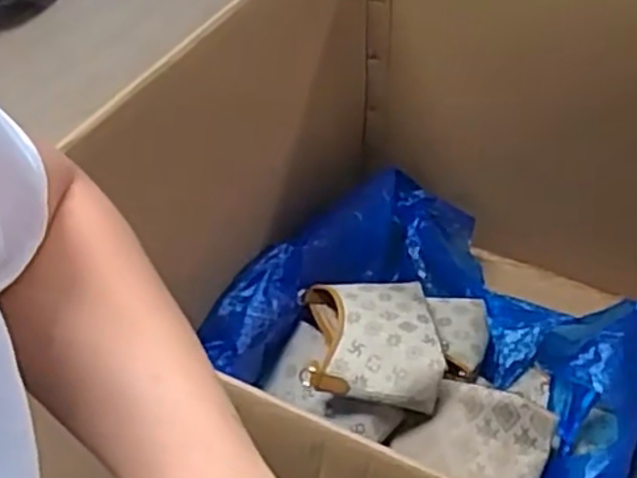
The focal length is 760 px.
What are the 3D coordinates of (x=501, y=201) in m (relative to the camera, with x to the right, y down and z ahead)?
(0.313, -0.064, 1.291)

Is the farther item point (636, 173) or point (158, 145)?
point (158, 145)

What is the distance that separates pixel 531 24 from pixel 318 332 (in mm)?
521

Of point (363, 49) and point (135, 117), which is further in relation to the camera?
point (135, 117)

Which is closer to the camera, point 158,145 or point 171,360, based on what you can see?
point 171,360

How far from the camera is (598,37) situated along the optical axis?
3.296ft

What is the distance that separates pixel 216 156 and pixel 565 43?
29.37 inches

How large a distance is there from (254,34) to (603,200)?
2.120 feet

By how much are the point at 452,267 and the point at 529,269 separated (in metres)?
0.18

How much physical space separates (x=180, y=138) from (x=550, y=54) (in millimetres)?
766

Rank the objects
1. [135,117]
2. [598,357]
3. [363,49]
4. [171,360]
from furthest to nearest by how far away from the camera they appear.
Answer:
[135,117], [363,49], [598,357], [171,360]

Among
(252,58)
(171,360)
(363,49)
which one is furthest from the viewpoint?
(252,58)

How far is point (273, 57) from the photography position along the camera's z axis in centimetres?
134.3

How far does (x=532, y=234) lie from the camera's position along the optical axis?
1291 millimetres

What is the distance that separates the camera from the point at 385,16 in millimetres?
1151

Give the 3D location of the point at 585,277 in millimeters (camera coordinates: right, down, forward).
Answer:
(453, 66, 1271)

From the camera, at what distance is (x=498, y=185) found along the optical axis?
4.198 feet

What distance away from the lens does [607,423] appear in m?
1.02

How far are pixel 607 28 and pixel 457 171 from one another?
382mm

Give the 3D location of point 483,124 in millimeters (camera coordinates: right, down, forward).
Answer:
(268, -186, 1219)

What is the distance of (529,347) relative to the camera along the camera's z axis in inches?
42.43

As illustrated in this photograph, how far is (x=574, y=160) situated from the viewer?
118.1 cm

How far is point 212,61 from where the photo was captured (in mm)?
1393
